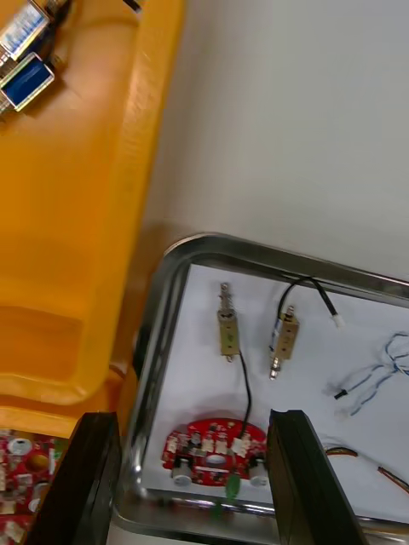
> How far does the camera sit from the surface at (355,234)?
23.6 centimeters.
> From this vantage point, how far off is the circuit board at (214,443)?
26.6 centimeters.
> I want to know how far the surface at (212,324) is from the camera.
25.0 centimeters.
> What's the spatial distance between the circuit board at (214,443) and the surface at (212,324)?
9.9 centimeters.
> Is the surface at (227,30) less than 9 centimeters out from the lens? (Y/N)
N.
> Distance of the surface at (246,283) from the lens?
24.2 centimeters.
